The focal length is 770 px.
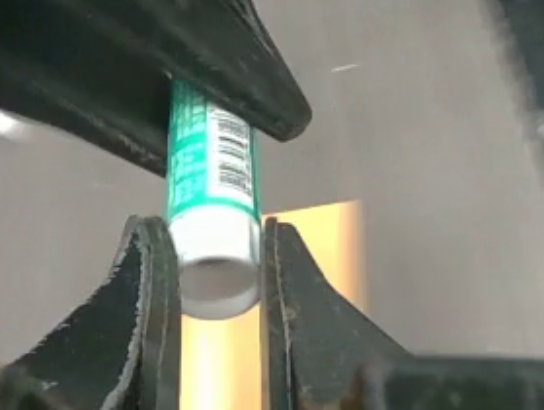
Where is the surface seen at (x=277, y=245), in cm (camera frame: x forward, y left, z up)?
(12.8, -0.1, -0.6)

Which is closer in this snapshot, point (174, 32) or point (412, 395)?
point (412, 395)

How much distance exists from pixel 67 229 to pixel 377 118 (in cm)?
23.3

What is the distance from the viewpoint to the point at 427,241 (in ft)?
1.414

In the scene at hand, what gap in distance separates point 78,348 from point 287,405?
27mm

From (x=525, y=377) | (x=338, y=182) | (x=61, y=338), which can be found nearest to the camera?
(x=525, y=377)

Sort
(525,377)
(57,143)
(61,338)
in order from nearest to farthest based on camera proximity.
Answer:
1. (525,377)
2. (61,338)
3. (57,143)

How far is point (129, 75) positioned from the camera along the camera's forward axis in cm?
17.2

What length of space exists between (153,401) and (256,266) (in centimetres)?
6.2

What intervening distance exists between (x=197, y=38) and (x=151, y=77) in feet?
0.105

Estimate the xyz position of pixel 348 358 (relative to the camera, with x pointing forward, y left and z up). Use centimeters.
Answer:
(8.4, -0.8, -1.6)

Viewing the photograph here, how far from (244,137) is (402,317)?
283mm

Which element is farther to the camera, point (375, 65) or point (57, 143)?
point (57, 143)

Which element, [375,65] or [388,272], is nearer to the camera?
[388,272]

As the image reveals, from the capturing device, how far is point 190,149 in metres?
0.152

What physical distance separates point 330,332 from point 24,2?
0.107 metres

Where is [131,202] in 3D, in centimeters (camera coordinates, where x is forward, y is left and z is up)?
(52.8, 9.7, 0.3)

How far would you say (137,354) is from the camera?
0.278ft

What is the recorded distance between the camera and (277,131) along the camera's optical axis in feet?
0.539

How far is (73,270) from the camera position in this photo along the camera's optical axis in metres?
0.526

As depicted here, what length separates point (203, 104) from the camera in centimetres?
16.0

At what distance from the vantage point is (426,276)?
1.390 feet

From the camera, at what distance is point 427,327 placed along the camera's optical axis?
0.413 metres
